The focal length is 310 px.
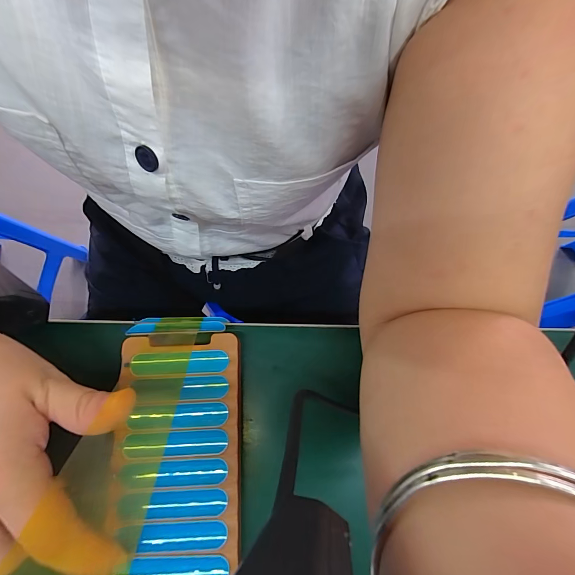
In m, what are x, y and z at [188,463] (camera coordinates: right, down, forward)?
(-0.059, 0.105, 0.185)

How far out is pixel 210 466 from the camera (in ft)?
0.606

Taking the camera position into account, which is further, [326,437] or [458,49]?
[326,437]

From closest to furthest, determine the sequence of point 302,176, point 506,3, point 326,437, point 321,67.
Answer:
point 506,3 → point 321,67 → point 302,176 → point 326,437

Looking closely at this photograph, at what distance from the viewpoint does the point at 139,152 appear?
181 mm

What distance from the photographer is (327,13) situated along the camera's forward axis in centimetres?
12.6

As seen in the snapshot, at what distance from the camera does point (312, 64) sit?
140mm

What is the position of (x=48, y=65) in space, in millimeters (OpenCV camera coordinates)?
(-114, -106, 149)

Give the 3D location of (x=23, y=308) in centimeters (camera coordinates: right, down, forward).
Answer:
(-17.5, 1.4, 20.7)

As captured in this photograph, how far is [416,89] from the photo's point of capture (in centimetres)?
13.2

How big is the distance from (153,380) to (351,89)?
0.199 metres

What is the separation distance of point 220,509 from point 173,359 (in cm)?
9.1

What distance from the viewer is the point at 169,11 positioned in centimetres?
13.7

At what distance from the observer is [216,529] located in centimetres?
17.6

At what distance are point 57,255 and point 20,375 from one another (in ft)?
2.784

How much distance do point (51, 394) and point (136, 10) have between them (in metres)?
0.182

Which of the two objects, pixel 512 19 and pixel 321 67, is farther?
pixel 321 67

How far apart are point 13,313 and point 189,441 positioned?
142 millimetres

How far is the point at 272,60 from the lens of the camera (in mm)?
138

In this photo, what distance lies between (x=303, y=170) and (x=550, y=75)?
4.40 inches

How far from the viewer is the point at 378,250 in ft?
0.569

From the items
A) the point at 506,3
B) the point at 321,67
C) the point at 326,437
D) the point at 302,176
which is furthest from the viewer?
the point at 326,437

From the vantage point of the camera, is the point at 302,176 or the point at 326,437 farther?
the point at 326,437
